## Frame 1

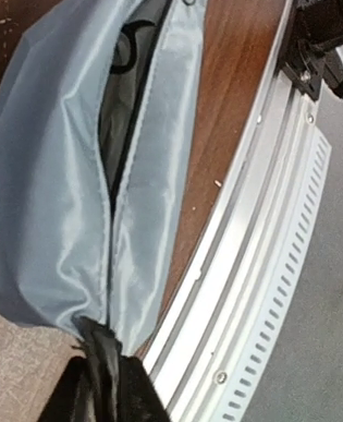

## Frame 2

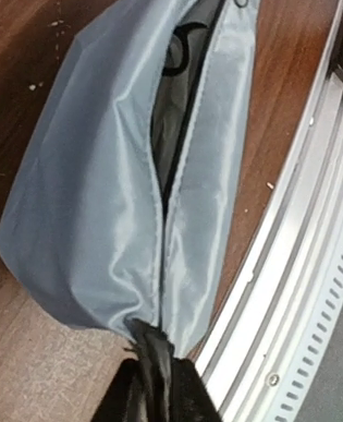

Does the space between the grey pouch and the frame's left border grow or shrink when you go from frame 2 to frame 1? shrink
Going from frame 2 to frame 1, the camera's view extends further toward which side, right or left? right
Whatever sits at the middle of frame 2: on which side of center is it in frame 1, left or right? left
